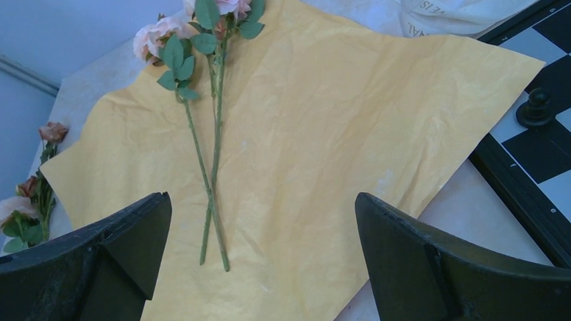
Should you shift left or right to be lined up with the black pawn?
Right.
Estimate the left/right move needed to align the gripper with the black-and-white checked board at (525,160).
17.8 centimetres to the right.
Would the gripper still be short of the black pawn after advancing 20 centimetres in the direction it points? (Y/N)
N.
